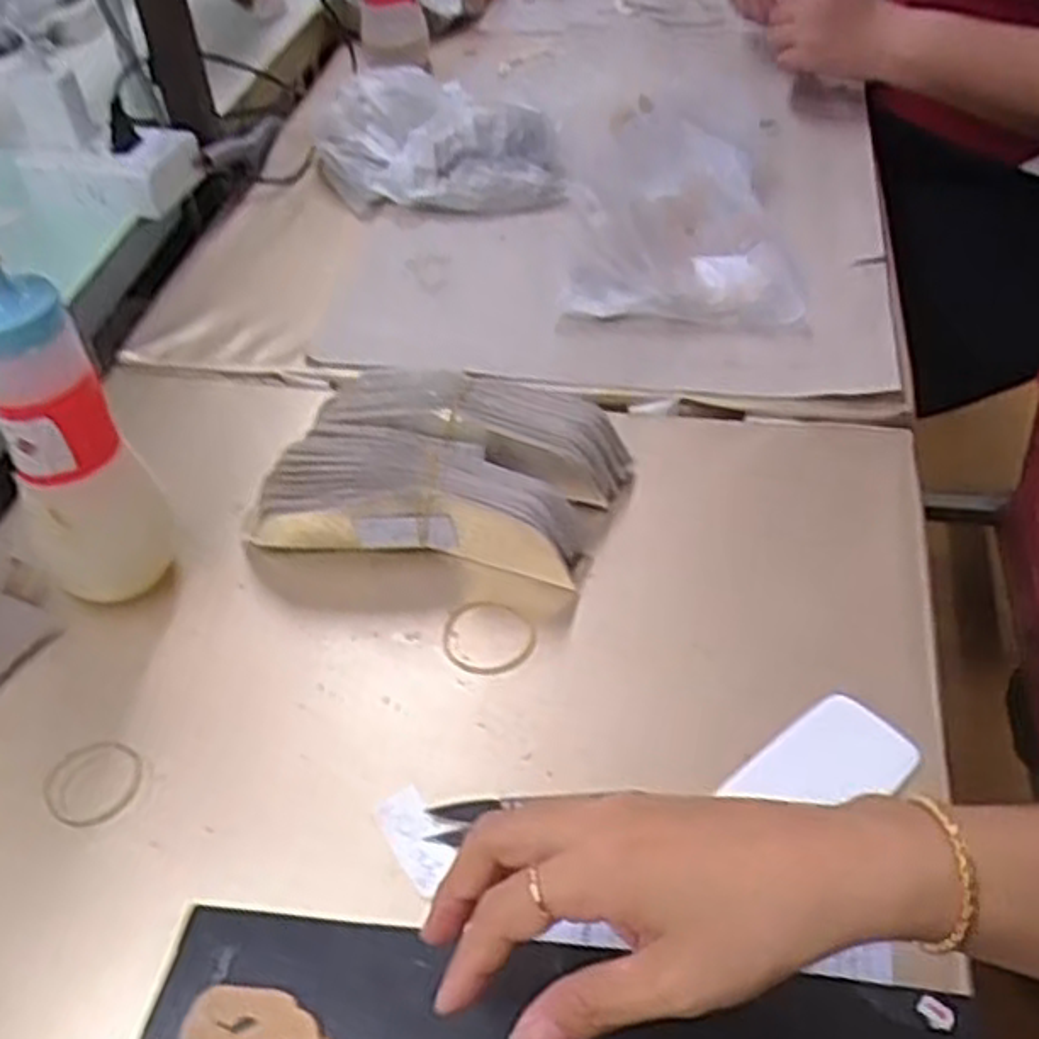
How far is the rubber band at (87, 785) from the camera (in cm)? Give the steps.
Opposite edges: (43, 785), (141, 785)
Real size ≈ 4.6 cm
Apparent size = 141 − 43 = 98 px
Focal length ≈ 1070 px
Depth = focal length × real size ÷ apparent size = 1070 × 4.6 ÷ 98 = 50.2 cm
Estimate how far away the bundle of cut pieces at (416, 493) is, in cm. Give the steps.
Opposite edges: (284, 449), (619, 496)
Real size ≈ 19.2 cm
Apparent size = √((619 − 284)² + (496 − 449)²) = 338 px
Depth = focal length × real size ÷ apparent size = 1070 × 19.2 ÷ 338 = 60.8 cm
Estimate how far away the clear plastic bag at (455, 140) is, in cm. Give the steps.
Opposite edges: (314, 146), (557, 143)
Real size ≈ 20.3 cm
Apparent size = √((557 − 314)² + (146 − 143)²) = 243 px
Depth = focal length × real size ÷ apparent size = 1070 × 20.3 ÷ 243 = 89.4 cm
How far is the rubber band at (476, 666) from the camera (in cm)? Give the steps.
Opposite edges: (441, 638), (537, 638)
Real size ≈ 5.0 cm
Apparent size = 537 − 441 = 96 px
Depth = focal length × real size ÷ apparent size = 1070 × 5.0 ÷ 96 = 55.7 cm
